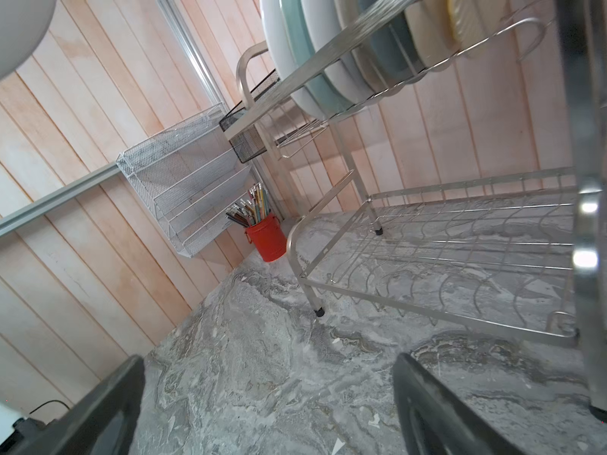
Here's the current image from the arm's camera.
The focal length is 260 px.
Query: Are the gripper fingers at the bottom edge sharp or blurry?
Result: Blurry
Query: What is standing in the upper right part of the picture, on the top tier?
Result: It is a row of plates or similar dishes stood on edge.
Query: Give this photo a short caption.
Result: Metal rack on a marbled countertop
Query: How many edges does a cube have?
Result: Twelve
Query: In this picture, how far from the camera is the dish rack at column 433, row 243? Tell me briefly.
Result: 0.489 m, roughly.
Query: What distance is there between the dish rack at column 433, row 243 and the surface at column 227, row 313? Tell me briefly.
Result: ~0.465 m
